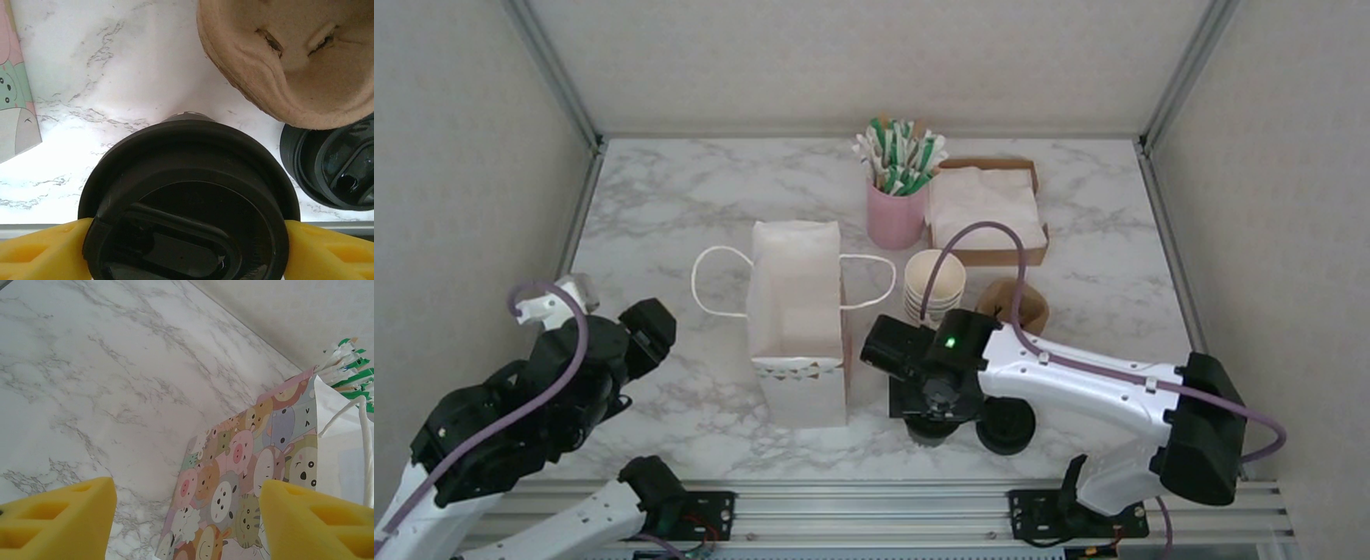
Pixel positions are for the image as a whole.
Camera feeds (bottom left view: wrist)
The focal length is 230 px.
How far apart are the fingertips and the bag at x=245, y=490?
(1) 17.3 centimetres
(2) 27.8 centimetres
Answer:
1
